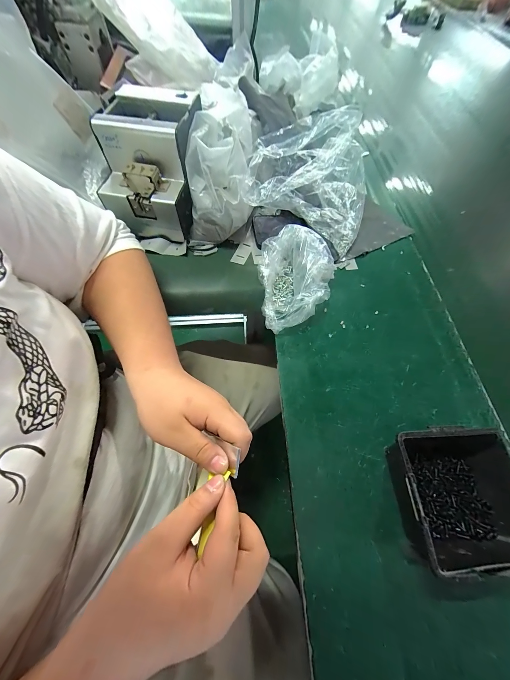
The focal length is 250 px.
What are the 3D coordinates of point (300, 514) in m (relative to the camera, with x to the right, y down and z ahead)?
(0.051, 0.194, 0.273)

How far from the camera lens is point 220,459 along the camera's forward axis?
214 millimetres

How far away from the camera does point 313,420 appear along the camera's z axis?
1.045ft

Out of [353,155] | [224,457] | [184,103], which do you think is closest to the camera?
[224,457]

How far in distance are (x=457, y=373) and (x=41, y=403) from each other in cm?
49.0

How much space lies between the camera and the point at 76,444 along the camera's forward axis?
0.223 m

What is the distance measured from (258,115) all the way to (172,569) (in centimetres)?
63.0

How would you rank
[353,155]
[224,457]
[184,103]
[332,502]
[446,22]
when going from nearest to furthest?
[224,457] → [332,502] → [184,103] → [353,155] → [446,22]

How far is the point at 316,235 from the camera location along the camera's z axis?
0.373 meters

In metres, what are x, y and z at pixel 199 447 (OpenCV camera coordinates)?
(-0.049, 0.094, 0.214)

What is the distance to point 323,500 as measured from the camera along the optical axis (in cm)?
27.8

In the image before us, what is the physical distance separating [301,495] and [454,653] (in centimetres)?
18.7

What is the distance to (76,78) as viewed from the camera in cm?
44.2

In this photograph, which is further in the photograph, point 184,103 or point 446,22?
point 446,22

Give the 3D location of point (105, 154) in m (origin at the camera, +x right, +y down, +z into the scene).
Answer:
(-0.231, -0.286, 0.379)

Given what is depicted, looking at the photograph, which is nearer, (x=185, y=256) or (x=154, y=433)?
(x=154, y=433)

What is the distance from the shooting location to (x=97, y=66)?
43.3cm

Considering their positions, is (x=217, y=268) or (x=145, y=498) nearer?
(x=145, y=498)

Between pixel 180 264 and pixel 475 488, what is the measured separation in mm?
504

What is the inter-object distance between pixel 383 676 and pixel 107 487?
12.49 inches

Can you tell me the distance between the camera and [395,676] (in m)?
0.230

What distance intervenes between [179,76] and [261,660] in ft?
3.220

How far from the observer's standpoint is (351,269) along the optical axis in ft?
1.434
